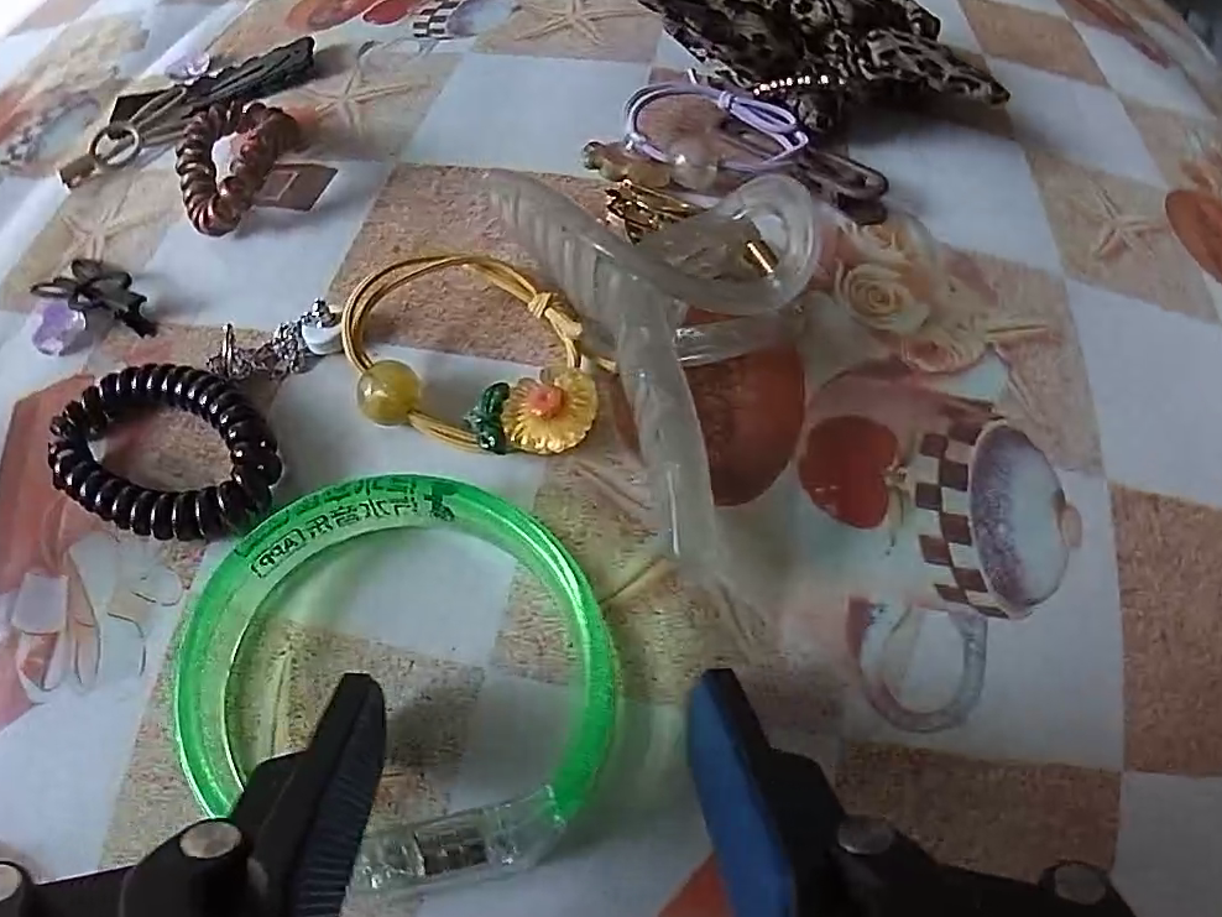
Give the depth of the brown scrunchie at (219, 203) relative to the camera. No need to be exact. 18 cm
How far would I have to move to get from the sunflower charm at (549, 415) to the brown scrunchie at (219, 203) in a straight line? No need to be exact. 11 cm
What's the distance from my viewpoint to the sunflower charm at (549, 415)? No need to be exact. 14 cm
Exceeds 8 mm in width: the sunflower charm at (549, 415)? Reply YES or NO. YES
